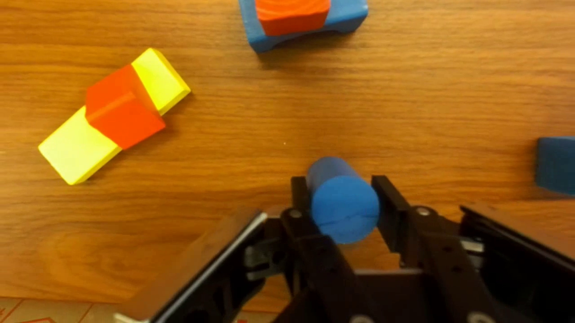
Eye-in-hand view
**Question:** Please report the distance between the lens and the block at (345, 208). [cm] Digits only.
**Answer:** 14.4

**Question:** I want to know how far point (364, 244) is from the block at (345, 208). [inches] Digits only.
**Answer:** 3.2

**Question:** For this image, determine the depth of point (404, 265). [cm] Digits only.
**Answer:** 13.3

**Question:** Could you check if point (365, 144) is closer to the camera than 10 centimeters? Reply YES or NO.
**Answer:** NO

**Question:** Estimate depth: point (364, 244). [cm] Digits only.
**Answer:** 21.5

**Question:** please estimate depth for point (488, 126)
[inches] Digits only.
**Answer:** 7.8

